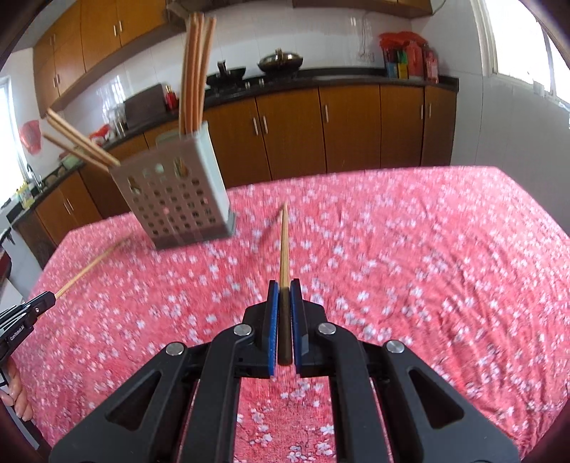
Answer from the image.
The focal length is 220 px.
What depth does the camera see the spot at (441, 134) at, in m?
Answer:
1.29 meters
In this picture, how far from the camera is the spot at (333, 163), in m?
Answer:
1.43 meters
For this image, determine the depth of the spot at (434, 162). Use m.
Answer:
1.46 meters
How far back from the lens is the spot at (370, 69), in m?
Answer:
1.43 meters
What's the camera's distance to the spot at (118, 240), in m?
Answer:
0.33 meters
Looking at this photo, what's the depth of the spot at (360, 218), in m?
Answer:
0.28 meters
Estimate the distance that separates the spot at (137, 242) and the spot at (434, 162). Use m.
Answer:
1.98 meters
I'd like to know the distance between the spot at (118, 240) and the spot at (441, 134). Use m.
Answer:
2.00 meters
